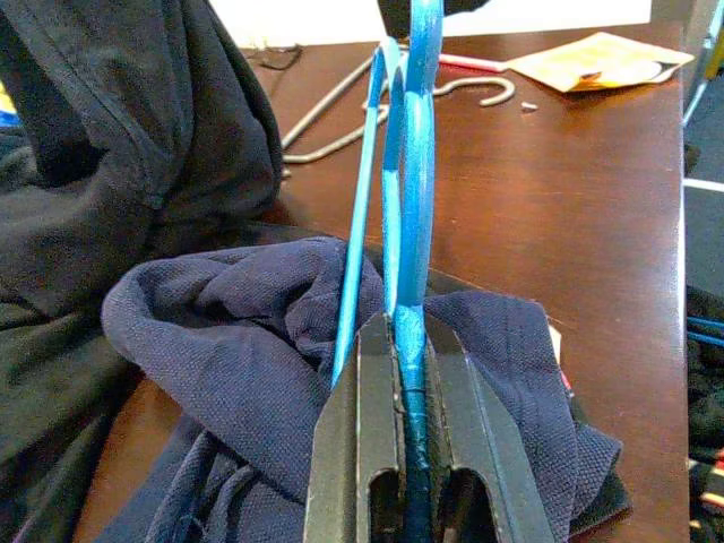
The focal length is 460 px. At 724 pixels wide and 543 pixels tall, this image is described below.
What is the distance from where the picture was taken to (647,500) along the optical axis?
0.15 metres

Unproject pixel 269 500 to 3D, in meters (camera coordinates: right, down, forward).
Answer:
(-0.029, 0.073, 0.143)

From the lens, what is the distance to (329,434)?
0.07 metres

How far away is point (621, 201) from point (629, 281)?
0.07m

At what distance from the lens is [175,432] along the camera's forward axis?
0.18m

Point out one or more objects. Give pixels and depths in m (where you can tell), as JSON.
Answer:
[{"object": "navy garment", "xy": [236, 375], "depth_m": 0.152}, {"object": "hanger", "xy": [404, 243]}]

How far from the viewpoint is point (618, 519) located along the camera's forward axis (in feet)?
0.48

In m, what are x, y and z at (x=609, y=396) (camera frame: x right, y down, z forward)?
(0.098, 0.052, 0.183)

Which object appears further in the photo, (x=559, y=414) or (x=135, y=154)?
(x=135, y=154)

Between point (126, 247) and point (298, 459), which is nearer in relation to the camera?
point (298, 459)

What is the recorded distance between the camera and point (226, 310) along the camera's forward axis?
0.623ft

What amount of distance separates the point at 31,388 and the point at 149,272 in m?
0.08

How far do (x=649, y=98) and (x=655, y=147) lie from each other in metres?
0.08

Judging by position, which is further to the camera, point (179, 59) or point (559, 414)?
point (179, 59)

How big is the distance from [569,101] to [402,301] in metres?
0.38

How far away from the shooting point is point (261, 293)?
7.19 inches

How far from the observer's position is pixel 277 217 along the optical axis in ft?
1.09

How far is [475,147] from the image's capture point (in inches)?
14.46
